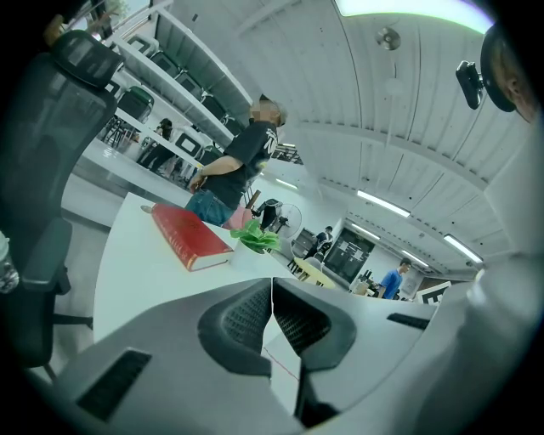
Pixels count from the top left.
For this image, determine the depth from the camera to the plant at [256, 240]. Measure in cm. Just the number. 43.6
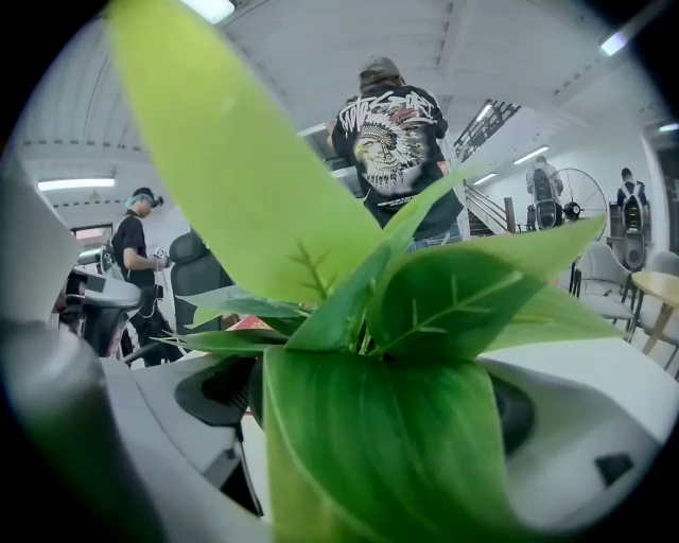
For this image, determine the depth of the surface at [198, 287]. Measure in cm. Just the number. 61.6
